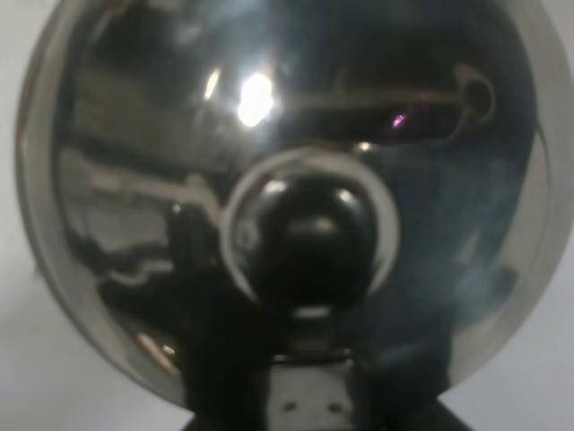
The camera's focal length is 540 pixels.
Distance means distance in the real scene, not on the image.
(1) How far is pixel (80, 399) to pixel (511, 404)? Roughly is fine. Tell me briefly.
Solution: Somewhere around 25 cm.
(2) Do you think pixel (80, 399) or pixel (509, 353) is closer to the camera? Tell me briefly.
Solution: Pixel (80, 399), it seems.
(3) Pick the nearer of pixel (547, 348) and pixel (80, 354). Answer in a sentence.
Solution: The nearer one is pixel (80, 354).
